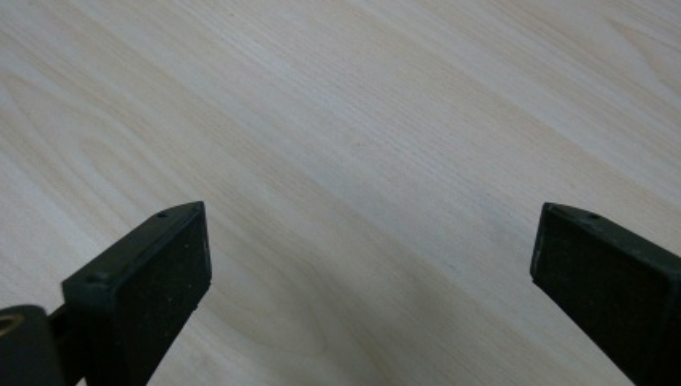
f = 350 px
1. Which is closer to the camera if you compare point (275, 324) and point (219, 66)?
point (275, 324)
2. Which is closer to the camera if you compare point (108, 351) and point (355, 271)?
point (108, 351)
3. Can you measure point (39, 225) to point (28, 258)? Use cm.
1.2
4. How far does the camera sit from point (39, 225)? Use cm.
13.1
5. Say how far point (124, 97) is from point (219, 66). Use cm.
4.1
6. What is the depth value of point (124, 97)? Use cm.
14.7
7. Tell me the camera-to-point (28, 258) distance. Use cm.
12.8
